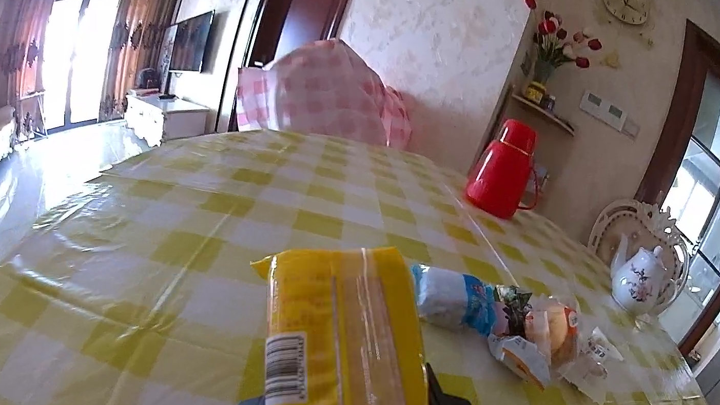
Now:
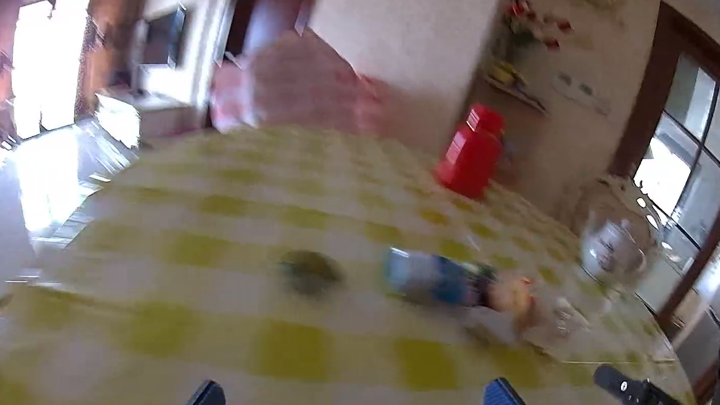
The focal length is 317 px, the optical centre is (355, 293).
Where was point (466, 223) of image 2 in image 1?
[495, 242]
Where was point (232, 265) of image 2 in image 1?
[228, 269]
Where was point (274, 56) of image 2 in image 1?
[299, 61]
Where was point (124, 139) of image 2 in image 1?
[148, 139]
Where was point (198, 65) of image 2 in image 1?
[227, 71]
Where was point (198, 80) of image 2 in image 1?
[226, 86]
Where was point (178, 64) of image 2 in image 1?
[206, 68]
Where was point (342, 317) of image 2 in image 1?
hidden
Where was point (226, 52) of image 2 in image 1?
[256, 60]
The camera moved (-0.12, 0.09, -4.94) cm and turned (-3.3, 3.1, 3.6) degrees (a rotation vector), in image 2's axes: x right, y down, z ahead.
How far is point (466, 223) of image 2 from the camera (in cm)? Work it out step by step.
Same point in image 1: (495, 242)
Lens distortion: too large to triangulate
Estimated depth ≈ 58.1 cm
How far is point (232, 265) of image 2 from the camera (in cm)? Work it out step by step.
Same point in image 1: (228, 269)
Lens distortion: too large to triangulate
Estimated depth ≈ 29.8 cm
